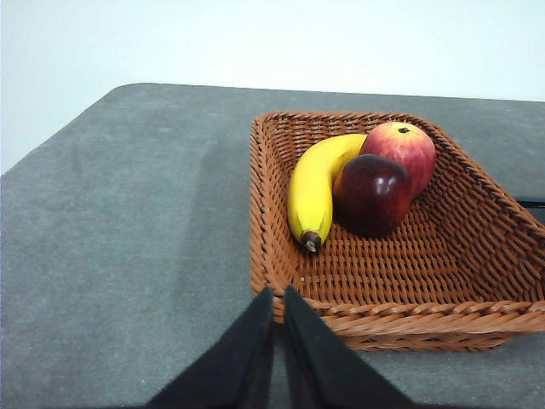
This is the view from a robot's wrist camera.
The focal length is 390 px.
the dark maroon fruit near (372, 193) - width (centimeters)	6.3
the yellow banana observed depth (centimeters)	31.4
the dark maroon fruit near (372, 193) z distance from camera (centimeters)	29.9
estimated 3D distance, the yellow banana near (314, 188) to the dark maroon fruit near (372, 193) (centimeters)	4.6
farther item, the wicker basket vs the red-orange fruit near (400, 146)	red-orange fruit
